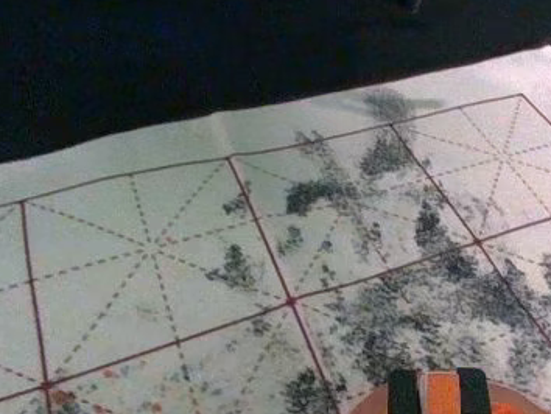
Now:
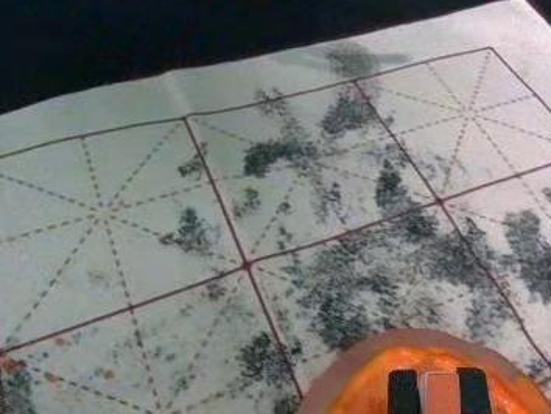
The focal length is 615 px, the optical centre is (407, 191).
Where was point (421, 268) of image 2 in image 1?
[462, 307]
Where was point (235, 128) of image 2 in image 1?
[278, 168]
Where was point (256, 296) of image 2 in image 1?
[300, 332]
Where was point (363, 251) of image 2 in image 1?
[404, 289]
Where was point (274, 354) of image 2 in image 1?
[319, 390]
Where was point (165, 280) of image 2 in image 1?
[211, 315]
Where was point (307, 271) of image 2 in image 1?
[350, 308]
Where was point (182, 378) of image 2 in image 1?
[229, 413]
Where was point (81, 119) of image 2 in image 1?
[130, 157]
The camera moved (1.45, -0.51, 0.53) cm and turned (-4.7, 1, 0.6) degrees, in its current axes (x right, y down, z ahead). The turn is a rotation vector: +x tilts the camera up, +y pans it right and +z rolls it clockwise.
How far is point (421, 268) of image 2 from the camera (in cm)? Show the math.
Match in image 1: (462, 307)
Lens distortion: small
With the camera's turn undone = (462, 307) rotated by (4.7, -1, -0.6) degrees = (452, 255)
Disparity in x = 452 - 421 = 31 px
Pixels from centre = 452 - 407 = 45 px
Depth = (focal length * move right - pixels from centre * move ahead) / disparity = (615 * 1.45 - 45 * 0.53) / 31 = (891.75 - 23.85) / 31 = 867.9 / 31 = 28.0 cm
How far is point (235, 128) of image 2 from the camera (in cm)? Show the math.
Match in image 1: (278, 168)
Lens distortion: small
With the camera's turn undone = (278, 168) rotated by (4.7, -1, -0.6) degrees = (265, 118)
Disparity in x = 265 - 235 = 30 px
Pixels from centre = 265 - 407 = -142 px
Depth = (focal length * move right - pixels from centre * move ahead) / disparity = (615 * 1.45 - (-142) * 0.53) / 30 = (891.75 - (-75.26)) / 30 = 967.01 / 30 = 32.2 cm
